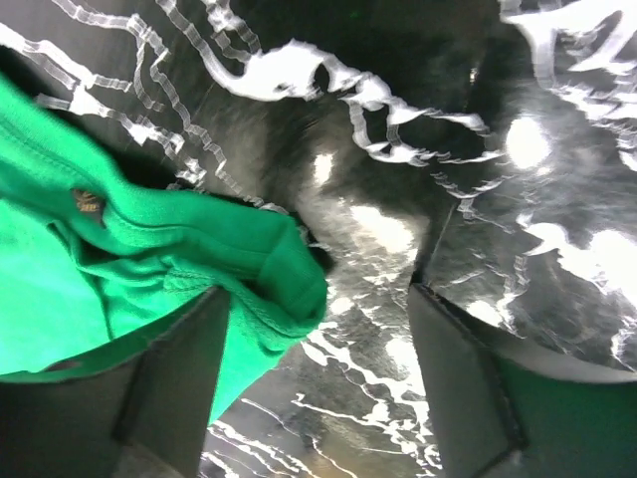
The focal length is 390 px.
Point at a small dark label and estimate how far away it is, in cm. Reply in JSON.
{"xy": [90, 204], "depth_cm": 14.7}
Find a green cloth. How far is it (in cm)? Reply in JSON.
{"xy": [83, 283], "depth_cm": 16.5}
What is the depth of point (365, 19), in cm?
10.1
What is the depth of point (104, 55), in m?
0.120
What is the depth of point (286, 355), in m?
0.192
